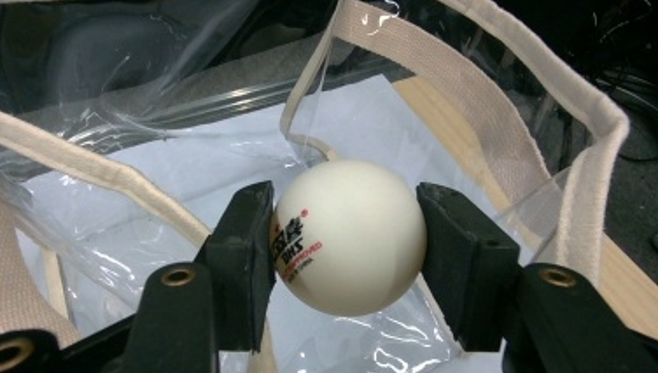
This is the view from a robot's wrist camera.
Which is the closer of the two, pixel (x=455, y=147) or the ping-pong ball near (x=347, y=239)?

ping-pong ball near (x=347, y=239)

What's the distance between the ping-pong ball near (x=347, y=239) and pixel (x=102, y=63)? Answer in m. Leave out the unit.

0.164

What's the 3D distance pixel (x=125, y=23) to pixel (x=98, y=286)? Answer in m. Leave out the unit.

0.190

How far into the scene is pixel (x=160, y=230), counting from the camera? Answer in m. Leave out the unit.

0.299

